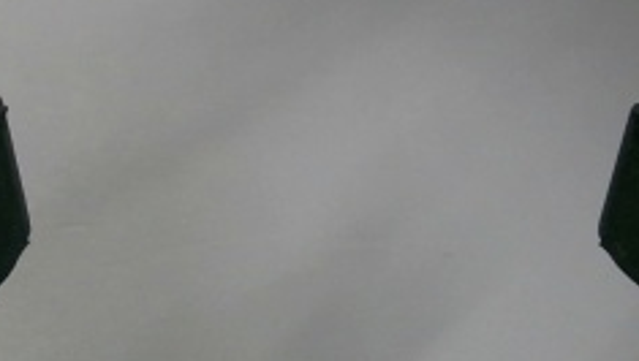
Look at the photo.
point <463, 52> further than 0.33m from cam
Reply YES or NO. NO
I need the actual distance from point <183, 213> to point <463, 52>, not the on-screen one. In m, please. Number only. 0.129
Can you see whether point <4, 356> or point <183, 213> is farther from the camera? point <183, 213>
